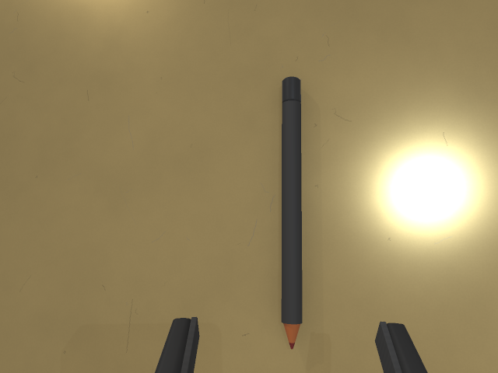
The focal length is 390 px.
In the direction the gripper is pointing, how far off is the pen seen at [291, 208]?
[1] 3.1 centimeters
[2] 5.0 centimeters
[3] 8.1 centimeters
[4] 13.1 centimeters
3
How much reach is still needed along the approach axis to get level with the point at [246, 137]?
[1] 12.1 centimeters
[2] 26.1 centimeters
1
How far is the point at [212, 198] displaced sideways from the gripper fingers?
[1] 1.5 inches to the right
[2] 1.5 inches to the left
2
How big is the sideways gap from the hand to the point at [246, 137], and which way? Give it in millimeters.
19 millimeters to the left
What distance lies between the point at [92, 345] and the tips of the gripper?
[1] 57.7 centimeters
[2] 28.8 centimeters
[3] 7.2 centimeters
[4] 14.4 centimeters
4
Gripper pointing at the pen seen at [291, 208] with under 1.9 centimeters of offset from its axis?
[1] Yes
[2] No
1
